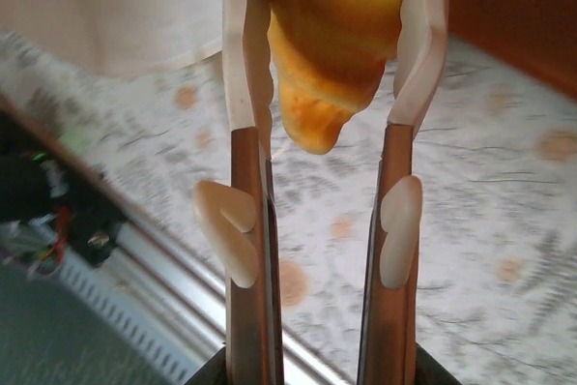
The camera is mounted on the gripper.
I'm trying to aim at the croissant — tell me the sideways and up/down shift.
Right by 5 millimetres, then up by 72 millimetres.
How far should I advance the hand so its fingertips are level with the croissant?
~81 millimetres.
